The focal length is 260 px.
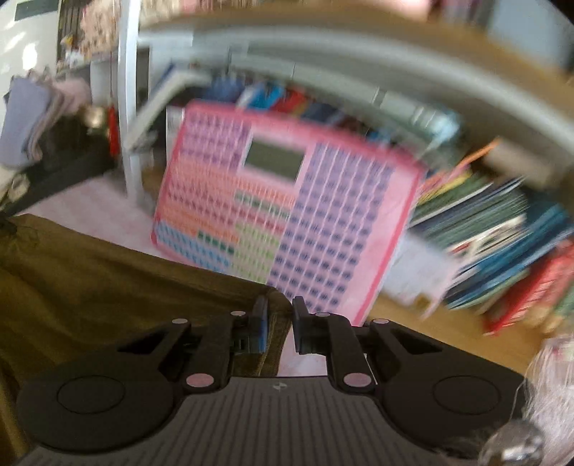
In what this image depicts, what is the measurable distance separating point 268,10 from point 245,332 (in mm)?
264

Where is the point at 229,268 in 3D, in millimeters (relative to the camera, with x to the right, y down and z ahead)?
(-58, 36, 319)

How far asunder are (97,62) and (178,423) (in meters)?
0.920

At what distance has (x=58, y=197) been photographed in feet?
1.498

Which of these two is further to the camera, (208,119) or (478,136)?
(208,119)

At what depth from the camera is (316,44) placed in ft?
0.948

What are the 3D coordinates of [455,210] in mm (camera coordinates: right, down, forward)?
(193, -30, 243)

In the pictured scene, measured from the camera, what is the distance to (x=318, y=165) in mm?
270

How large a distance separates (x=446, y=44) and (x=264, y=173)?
232 millimetres

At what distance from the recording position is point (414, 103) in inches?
6.98

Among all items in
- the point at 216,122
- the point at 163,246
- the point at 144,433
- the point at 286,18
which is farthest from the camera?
the point at 163,246

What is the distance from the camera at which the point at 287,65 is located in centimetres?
24.3

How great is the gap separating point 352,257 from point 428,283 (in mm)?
97

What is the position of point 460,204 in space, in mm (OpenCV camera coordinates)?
(197, -37, 238)

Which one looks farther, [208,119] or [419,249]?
[208,119]

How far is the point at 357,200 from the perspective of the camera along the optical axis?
257mm

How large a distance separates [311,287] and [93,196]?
0.496 meters

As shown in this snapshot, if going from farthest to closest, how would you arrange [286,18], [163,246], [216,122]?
[163,246]
[216,122]
[286,18]

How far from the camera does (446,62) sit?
202 mm

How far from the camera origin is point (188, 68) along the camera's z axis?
32.4cm

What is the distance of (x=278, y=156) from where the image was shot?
0.286 metres

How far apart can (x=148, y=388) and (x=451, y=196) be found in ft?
0.988

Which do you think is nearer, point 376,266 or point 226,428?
point 226,428
